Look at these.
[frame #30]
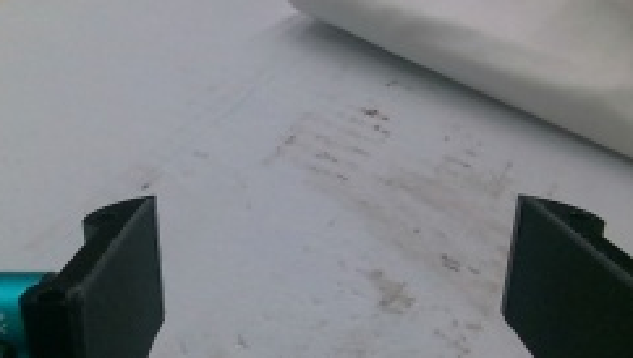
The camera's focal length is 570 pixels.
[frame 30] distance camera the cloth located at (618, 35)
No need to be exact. 0.34 meters
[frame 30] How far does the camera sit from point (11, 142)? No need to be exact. 0.27 meters
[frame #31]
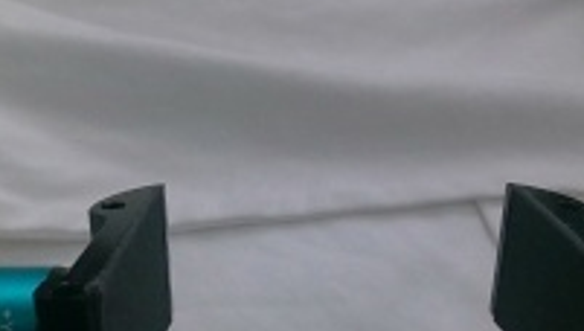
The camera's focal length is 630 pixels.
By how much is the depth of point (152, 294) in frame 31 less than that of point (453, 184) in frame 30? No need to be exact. 0.18 meters
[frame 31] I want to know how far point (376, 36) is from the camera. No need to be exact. 0.26 meters
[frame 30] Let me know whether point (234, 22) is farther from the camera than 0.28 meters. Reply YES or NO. YES
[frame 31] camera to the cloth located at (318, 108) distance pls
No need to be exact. 0.22 meters
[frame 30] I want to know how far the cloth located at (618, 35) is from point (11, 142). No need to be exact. 0.34 meters
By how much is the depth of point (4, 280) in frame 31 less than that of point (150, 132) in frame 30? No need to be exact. 0.21 meters
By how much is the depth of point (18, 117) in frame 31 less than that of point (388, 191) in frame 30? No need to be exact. 0.06 meters
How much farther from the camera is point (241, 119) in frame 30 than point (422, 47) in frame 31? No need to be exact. 0.04 meters
